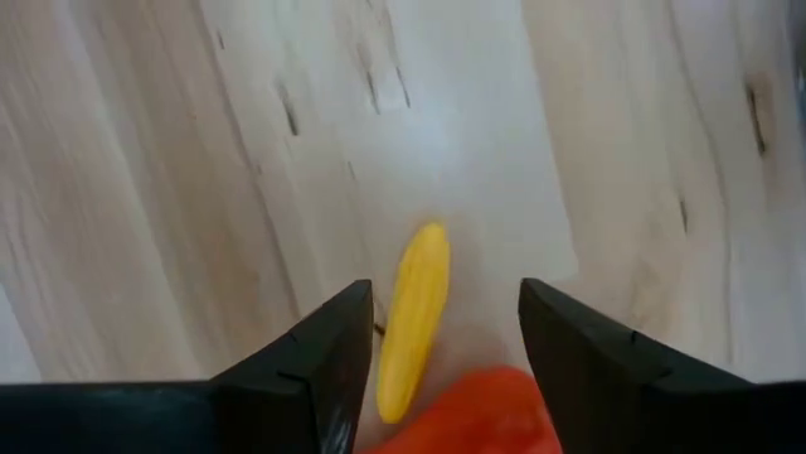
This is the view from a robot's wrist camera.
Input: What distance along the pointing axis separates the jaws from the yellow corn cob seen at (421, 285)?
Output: approximately 1.7 centimetres
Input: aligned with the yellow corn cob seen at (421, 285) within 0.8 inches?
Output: yes
